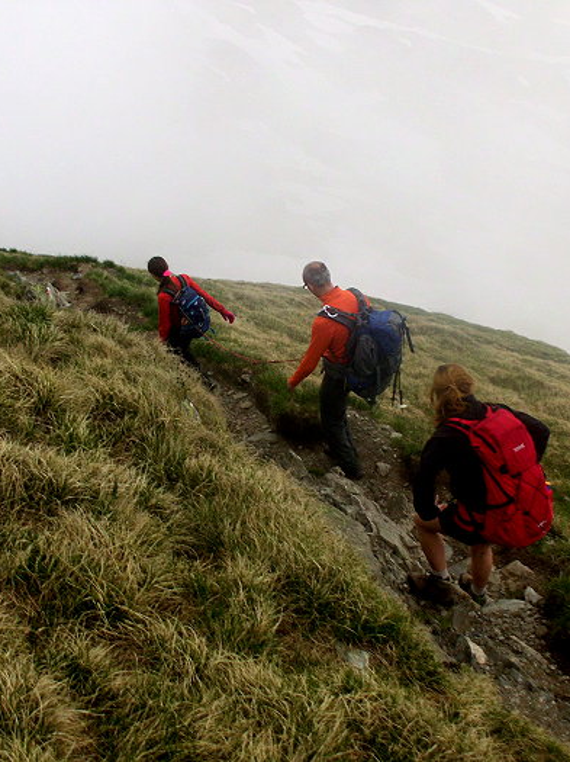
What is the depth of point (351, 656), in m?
3.77
